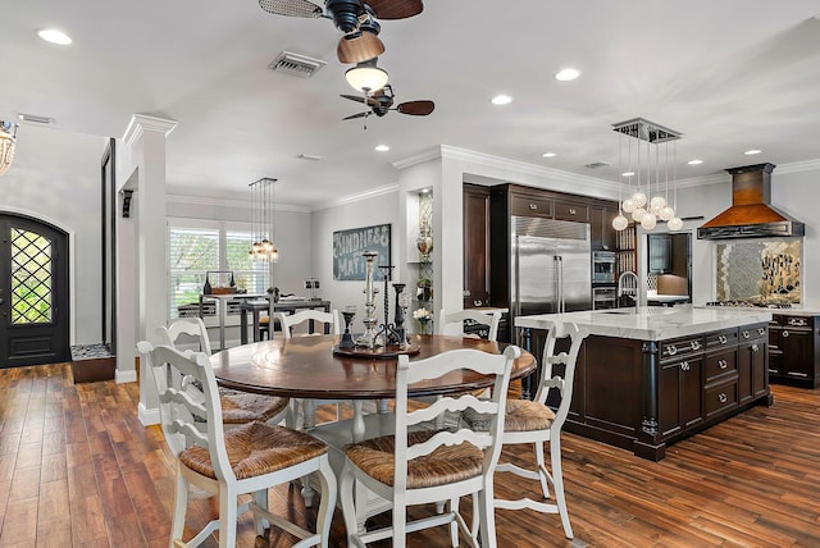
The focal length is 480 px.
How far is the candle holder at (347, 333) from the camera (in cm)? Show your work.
Opposite edges: (349, 306), (346, 350)
Physical span ≈ 23.8 cm
Span in pixels = √((349 - 346)² + (350 - 306)²) = 44 px
Distance from the camera = focal length · physical span / span in pixels = 480 · 23.8 / 44 = 259.6 cm
